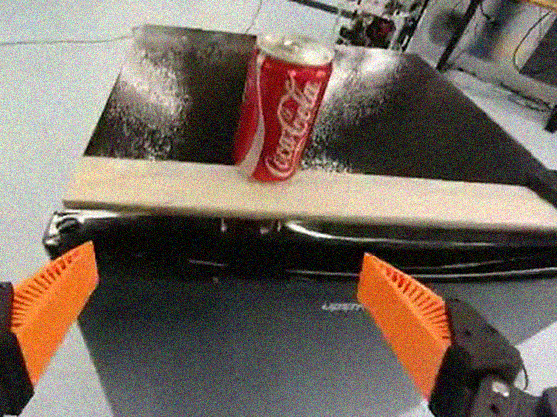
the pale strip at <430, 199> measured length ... 42.7 cm
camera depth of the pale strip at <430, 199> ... 29.1 cm
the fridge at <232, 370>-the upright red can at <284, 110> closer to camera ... The upright red can
